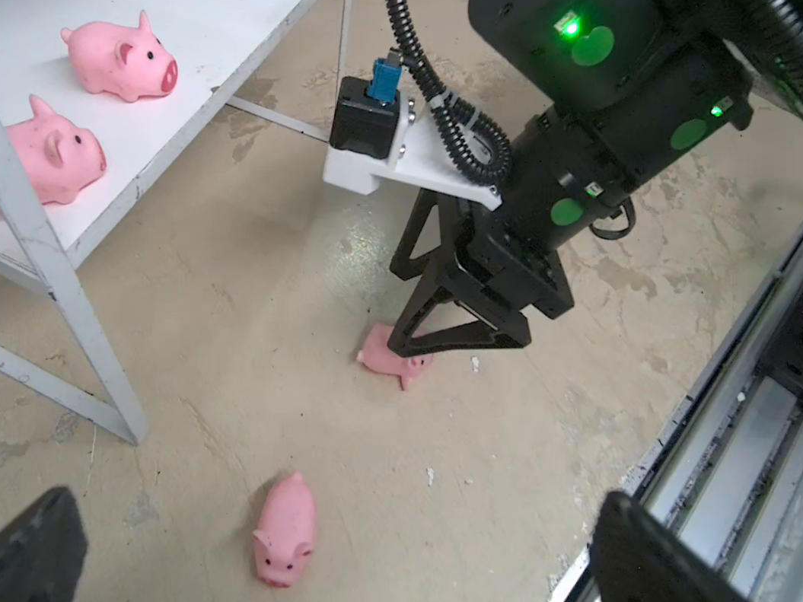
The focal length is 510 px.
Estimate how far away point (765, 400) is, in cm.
36.2
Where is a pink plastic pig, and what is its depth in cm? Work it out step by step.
Location: (121, 58)
Edge pixels: (74, 70), (165, 50)
Apparent size = sqrt((165 - 74)**2 + (70 - 50)**2) = 93 px
Physical size ~ 4.1 cm
Distance = focal length * physical size / apparent size = 510 * 4.1 / 93 = 22.5 cm
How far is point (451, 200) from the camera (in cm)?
27.3
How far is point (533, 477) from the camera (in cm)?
31.5
